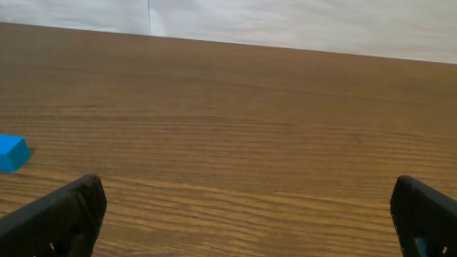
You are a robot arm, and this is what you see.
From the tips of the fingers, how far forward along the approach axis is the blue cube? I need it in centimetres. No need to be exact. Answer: 16 cm
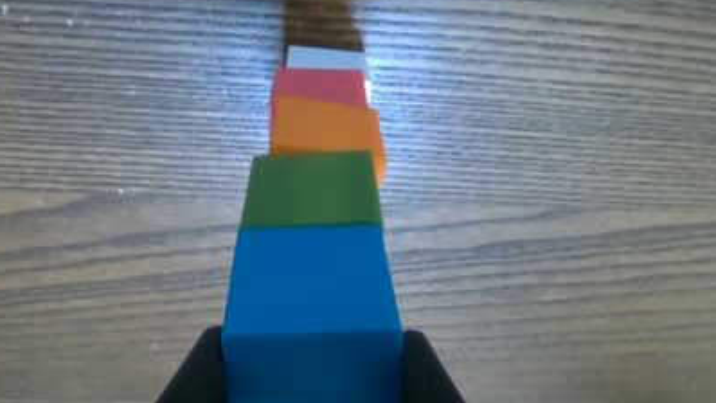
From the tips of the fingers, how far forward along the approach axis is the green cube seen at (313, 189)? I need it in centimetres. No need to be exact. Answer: 2 cm
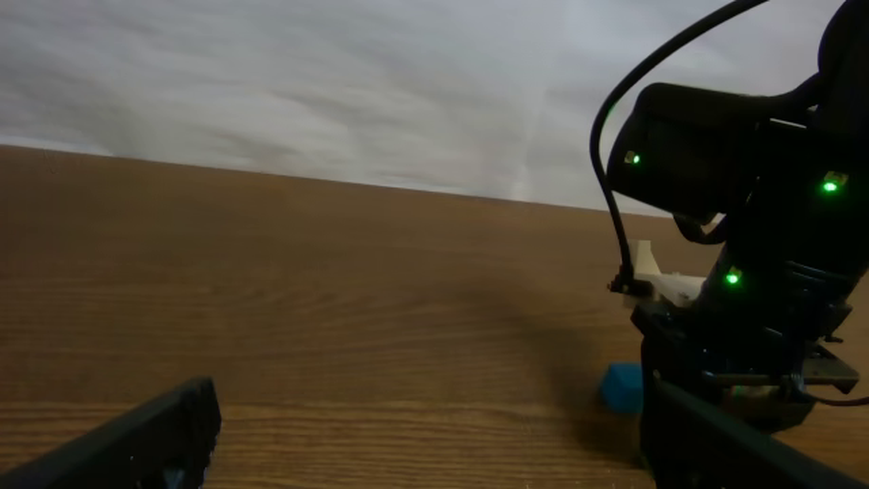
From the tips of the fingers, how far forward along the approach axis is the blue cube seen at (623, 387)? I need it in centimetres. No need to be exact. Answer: 19 cm
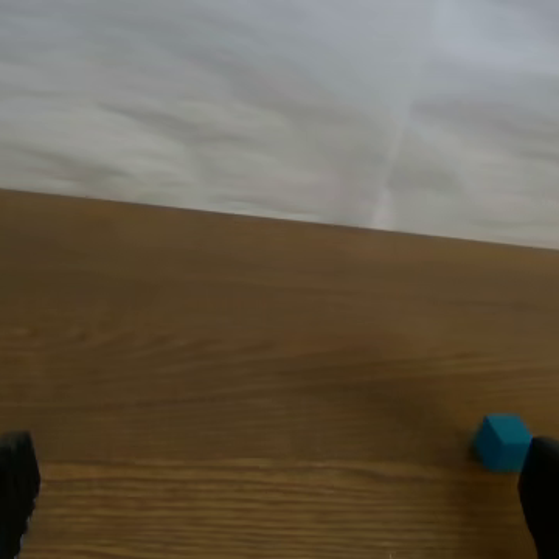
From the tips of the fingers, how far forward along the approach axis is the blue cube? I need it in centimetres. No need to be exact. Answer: 19 cm
